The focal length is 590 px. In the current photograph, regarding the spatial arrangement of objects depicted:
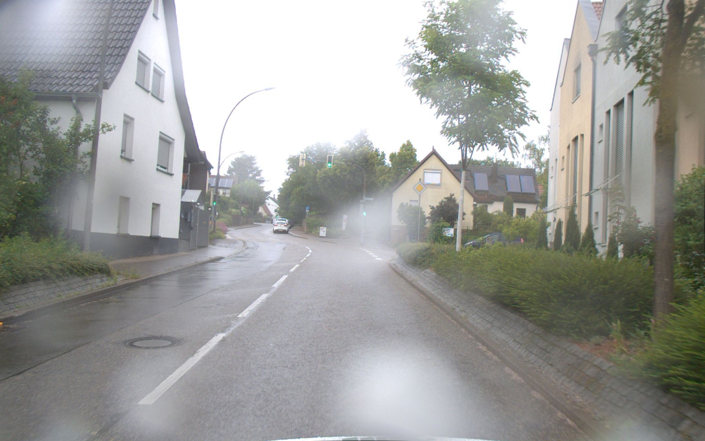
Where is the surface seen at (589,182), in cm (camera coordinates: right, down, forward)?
(834, -117, 2139)

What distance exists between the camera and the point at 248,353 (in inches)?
264

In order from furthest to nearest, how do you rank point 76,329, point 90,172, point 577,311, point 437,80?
point 90,172
point 437,80
point 76,329
point 577,311

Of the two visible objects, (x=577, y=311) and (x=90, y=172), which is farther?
(x=90, y=172)

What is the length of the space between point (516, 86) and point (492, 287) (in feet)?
28.7

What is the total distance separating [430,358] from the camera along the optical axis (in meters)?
6.67

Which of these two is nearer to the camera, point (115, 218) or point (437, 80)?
point (437, 80)

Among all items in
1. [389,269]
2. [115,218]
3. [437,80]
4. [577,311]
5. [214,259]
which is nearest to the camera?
[577,311]

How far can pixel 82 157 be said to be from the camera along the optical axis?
15.8m

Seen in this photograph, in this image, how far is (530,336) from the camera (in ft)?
22.6

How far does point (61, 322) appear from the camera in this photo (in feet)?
36.8

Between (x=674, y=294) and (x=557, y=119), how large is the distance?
83.7ft

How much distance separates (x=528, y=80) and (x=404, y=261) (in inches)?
277

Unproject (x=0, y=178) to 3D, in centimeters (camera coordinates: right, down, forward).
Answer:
(-799, -81, 1322)

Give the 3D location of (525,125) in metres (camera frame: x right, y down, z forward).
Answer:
(4.32, -2.26, 15.32)

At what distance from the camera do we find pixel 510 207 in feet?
159

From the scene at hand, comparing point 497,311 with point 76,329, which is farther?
point 76,329

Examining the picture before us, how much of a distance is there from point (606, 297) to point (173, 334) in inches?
212

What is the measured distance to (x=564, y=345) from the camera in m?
6.07

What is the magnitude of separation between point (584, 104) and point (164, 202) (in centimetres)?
1593

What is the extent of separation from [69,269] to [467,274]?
7527 mm

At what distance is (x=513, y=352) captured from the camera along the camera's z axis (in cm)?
674

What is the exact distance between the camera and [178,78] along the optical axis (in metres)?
21.6
